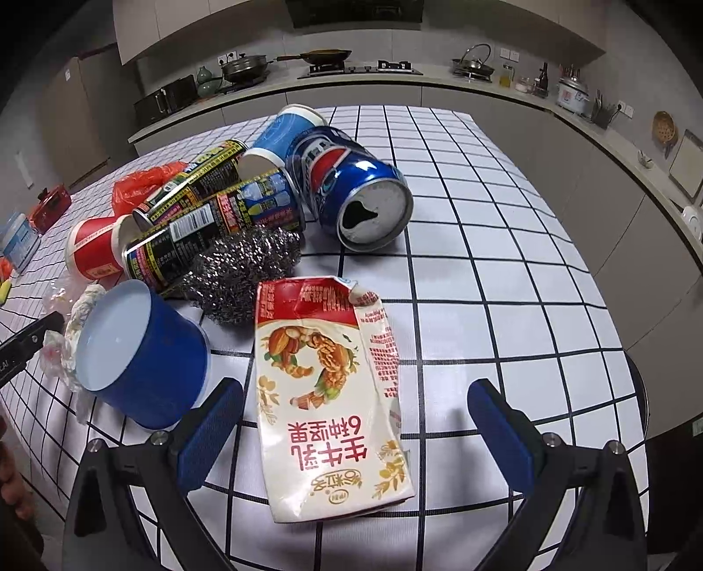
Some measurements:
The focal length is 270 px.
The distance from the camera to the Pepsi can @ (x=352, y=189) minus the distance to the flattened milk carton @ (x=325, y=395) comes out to 4.2 cm.
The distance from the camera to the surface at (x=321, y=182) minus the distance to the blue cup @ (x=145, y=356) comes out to 5.9 cm.
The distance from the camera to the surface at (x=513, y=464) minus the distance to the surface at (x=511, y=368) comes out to -6.2 cm.
